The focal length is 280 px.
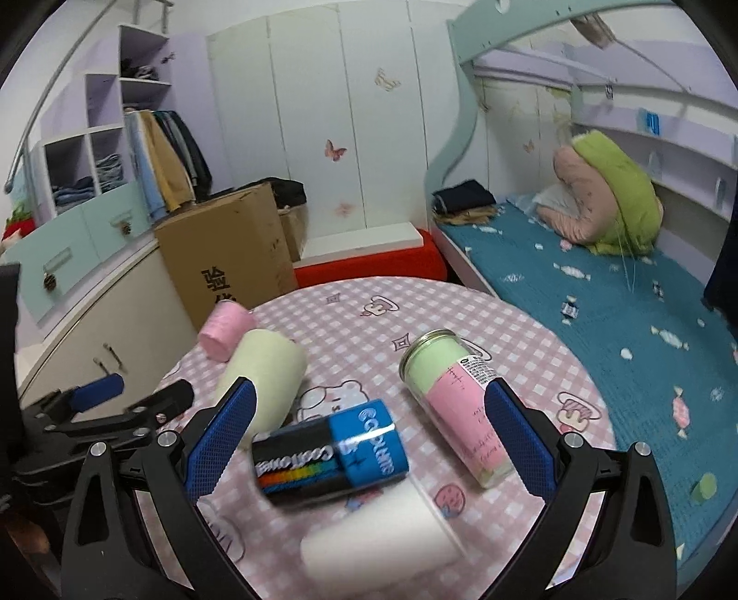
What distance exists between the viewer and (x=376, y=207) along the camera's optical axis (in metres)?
1.634

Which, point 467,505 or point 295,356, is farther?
point 295,356

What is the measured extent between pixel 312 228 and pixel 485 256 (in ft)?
3.353

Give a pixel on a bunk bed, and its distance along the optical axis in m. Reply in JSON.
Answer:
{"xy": [600, 286], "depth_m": 0.791}

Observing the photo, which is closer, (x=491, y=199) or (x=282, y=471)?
(x=282, y=471)

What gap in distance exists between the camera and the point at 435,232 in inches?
62.01

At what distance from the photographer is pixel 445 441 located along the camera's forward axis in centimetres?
22.3

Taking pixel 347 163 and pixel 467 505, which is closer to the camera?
pixel 467 505

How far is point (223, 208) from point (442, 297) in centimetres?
79.7

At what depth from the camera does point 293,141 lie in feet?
4.510

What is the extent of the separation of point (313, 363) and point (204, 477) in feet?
0.907

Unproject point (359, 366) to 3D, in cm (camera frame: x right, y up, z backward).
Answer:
(-1.0, -7.6, -32.2)

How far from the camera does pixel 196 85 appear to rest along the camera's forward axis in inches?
40.31

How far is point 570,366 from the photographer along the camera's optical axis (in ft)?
0.838

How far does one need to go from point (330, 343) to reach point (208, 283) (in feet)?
2.857

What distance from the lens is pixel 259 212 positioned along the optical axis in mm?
979

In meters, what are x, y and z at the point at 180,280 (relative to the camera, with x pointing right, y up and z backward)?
(-0.769, 0.082, -0.980)

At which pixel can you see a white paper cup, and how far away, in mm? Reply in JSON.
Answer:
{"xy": [378, 540], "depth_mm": 116}

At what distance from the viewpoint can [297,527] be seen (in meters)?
0.170
